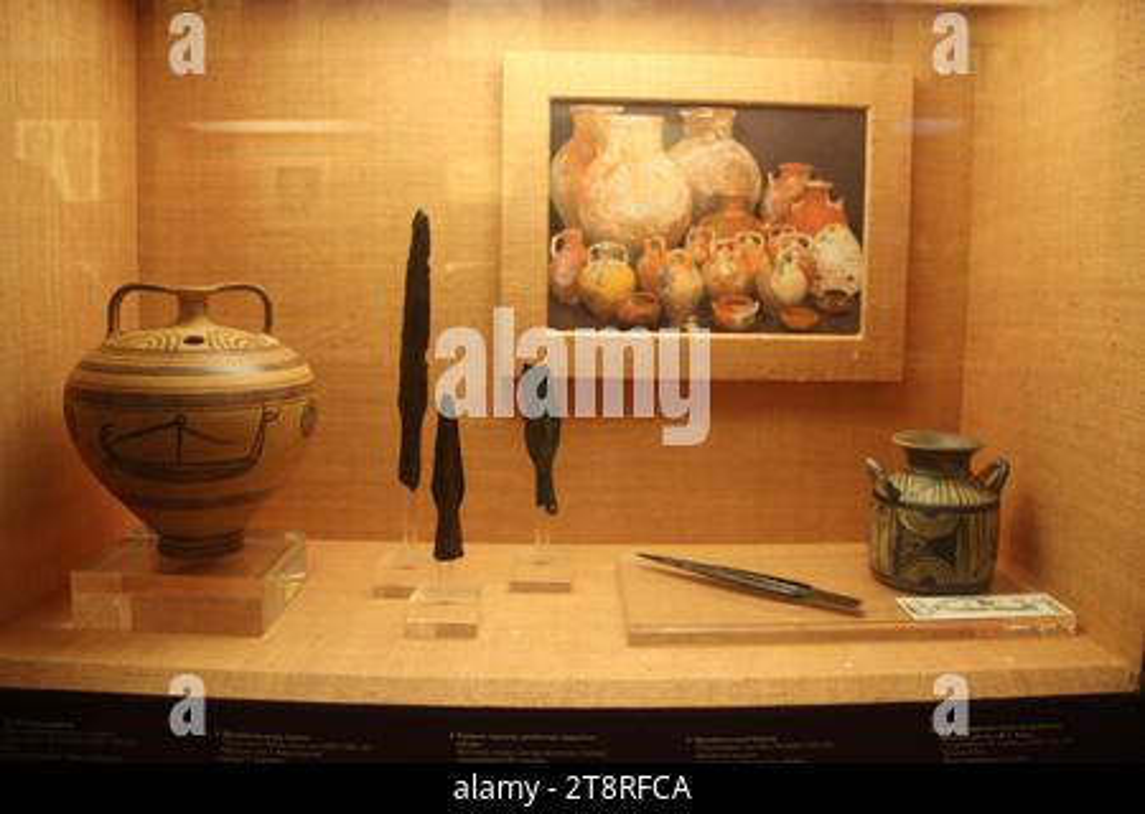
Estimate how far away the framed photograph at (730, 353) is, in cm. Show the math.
Edges: (500, 215), (910, 215)
Actual size ≈ 36.5 cm
Apparent size = 910 − 500 = 410 px
Focal length ≈ 990 px
Distance from the camera = focal length × actual size / apparent size = 990 × 36.5 / 410 = 88.1 cm
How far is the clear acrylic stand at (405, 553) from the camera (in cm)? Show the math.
Edges: (418, 491), (386, 599)
Actual size ≈ 9.7 cm
Apparent size = √((418 − 386)² + (599 − 491)²) = 113 px
Distance from the camera = focal length × actual size / apparent size = 990 × 9.7 / 113 = 85.0 cm
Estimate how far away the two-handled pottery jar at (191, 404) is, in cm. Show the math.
Edges: (189, 285), (189, 560)
Actual size ≈ 20.1 cm
Apparent size = 560 − 285 = 275 px
Distance from the camera = focal length × actual size / apparent size = 990 × 20.1 / 275 = 72.4 cm
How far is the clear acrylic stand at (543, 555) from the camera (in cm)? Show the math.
Edges: (539, 508), (539, 594)
Actual size ≈ 7.5 cm
Apparent size = 594 − 508 = 86 px
Distance from the camera = focal length × actual size / apparent size = 990 × 7.5 / 86 = 86.3 cm
